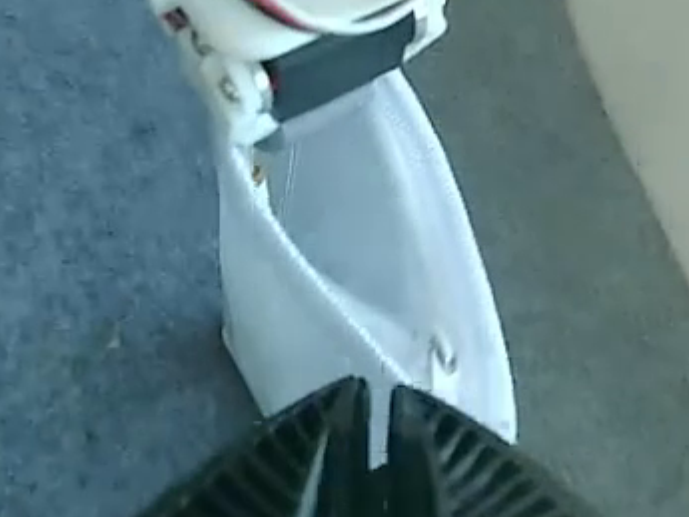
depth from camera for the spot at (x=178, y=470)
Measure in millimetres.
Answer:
350
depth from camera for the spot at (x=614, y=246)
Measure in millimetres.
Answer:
564
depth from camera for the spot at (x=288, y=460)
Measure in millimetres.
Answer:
110
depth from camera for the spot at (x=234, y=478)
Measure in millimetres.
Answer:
106
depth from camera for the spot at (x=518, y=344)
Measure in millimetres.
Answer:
473
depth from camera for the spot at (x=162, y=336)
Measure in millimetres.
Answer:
377
